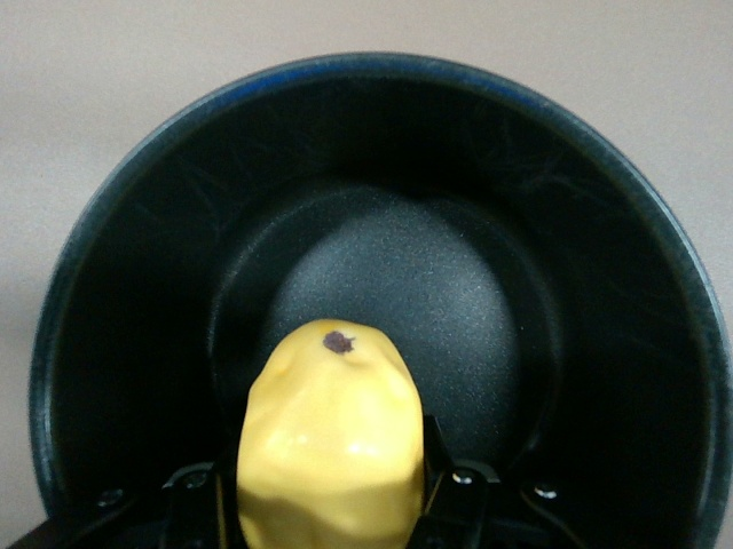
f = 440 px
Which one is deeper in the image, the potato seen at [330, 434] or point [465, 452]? Point [465, 452].
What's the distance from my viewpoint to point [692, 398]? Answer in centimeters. About 10.6 cm.
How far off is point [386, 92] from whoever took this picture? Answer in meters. About 0.116 m.
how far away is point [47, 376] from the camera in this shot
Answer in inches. About 4.5 in.
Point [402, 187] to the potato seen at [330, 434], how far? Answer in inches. About 4.5 in.
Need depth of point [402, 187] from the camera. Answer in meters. About 0.189 m.
